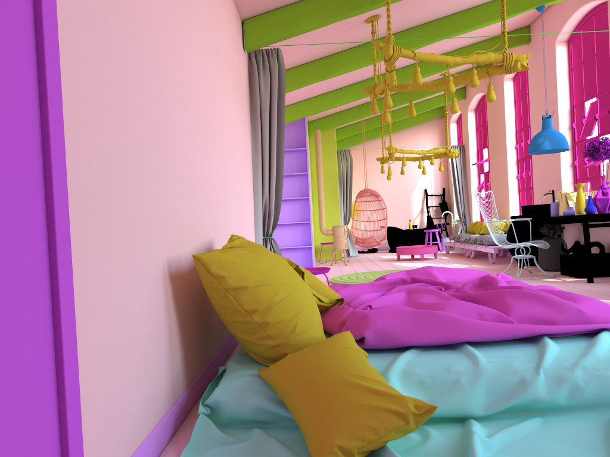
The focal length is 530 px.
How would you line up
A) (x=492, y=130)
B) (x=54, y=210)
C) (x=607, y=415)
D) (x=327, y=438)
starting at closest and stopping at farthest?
(x=54, y=210) < (x=327, y=438) < (x=607, y=415) < (x=492, y=130)

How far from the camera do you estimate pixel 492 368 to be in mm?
2274

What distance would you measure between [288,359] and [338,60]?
5.82 m

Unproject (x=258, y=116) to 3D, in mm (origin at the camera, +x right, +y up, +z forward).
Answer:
(-490, 1242, 5540)

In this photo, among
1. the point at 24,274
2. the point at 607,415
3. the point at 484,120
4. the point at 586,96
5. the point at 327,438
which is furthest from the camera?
the point at 484,120

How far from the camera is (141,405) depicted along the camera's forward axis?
190cm

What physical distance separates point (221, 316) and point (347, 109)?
9.44 meters

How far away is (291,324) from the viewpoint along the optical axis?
2.40m

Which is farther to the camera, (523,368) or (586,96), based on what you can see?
(586,96)

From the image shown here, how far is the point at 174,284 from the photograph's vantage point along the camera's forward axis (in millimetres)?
2407

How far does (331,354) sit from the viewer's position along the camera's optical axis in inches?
84.3

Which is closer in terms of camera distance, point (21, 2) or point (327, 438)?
point (21, 2)

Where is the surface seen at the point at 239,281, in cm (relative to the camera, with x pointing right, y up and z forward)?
(-29, -21, 235)

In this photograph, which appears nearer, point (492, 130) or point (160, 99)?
point (160, 99)

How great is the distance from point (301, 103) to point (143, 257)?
769 centimetres

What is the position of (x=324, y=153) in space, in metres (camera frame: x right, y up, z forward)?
(0.45, 1.88, 12.28)

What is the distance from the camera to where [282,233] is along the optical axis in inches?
408

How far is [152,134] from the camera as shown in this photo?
220 cm

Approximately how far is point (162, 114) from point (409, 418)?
5.35 feet

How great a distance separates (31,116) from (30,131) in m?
0.04

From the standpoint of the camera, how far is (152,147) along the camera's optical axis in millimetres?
2190

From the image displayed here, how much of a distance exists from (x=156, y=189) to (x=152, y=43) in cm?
64

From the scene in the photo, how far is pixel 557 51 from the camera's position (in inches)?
325
